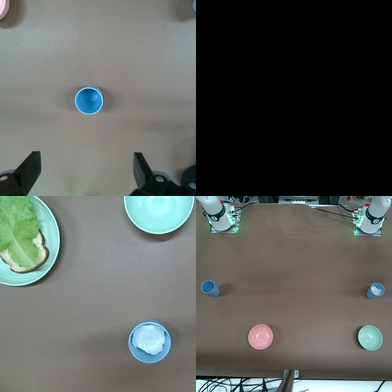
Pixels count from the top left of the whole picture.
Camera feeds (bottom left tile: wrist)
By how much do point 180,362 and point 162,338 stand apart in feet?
0.32

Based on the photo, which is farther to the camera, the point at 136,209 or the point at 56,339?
the point at 56,339

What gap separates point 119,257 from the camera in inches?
21.58

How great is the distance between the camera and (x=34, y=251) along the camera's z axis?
55.1 cm

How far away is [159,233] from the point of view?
18.93 inches

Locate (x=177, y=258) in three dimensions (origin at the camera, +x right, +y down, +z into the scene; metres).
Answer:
(0.173, -0.079, 0.523)

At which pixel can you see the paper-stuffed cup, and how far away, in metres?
(150, 342), 0.489 metres

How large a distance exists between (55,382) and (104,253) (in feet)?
1.06

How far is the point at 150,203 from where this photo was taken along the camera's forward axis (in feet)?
1.71

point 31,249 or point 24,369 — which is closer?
point 31,249

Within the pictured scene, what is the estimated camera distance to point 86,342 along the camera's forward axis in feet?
1.88

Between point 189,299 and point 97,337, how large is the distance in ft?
0.74

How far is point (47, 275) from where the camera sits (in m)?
0.58

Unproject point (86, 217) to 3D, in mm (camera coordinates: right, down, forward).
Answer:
(-21, -164, 558)

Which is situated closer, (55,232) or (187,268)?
(187,268)

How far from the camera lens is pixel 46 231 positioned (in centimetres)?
56.9

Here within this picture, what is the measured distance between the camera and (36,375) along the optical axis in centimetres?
60.0

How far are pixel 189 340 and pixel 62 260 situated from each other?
0.34 m
